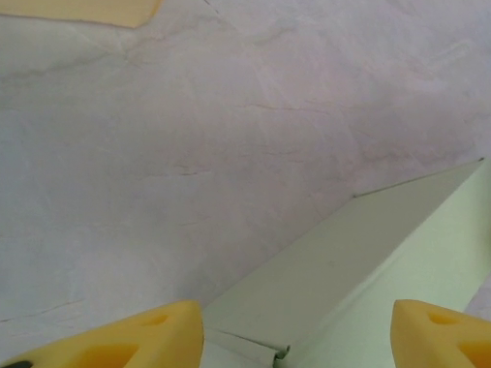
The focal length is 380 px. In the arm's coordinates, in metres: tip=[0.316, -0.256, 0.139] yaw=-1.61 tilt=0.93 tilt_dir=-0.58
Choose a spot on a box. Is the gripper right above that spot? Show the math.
Box: at (412, 240)
Going straight down, the gripper lands at: (157, 309)
Error right in the picture ≈ 0.065 m
Error up in the picture ≈ 0.026 m
Picture right, in the arm's axes = (cos(yaw), sin(yaw)) = (cos(-1.61), sin(-1.61)) = (-0.039, -0.999)
Picture up, in the arm's axes = (-sin(yaw), cos(yaw)) = (0.999, -0.039)
Move = error right * picture right + error up * picture up = 0.065 * (-0.039, -0.999) + 0.026 * (0.999, -0.039) = (0.023, -0.066) m
New position = tip + move = (0.316, -0.256) + (0.023, -0.066) = (0.339, -0.322) m
Length of the move = sqrt(0.023^2 + (-0.066)^2) = 0.070 m
Lined up (within 0.02 m)? 0.070 >= 0.02, so no
